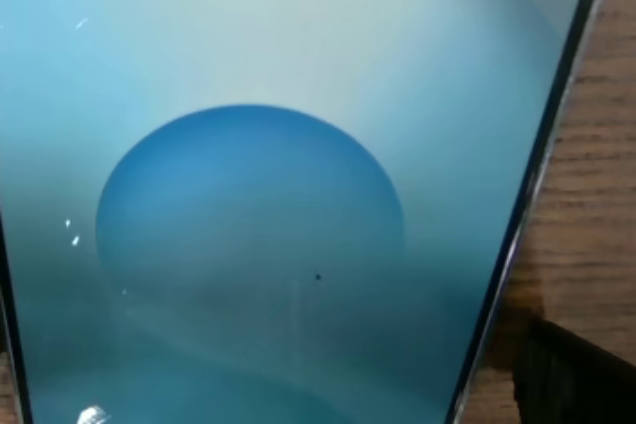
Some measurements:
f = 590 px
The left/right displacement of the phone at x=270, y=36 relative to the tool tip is 0.4 centimeters to the right.
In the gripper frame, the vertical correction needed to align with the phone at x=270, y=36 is 5.4 centimeters up.
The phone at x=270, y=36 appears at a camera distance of 6.6 centimeters.
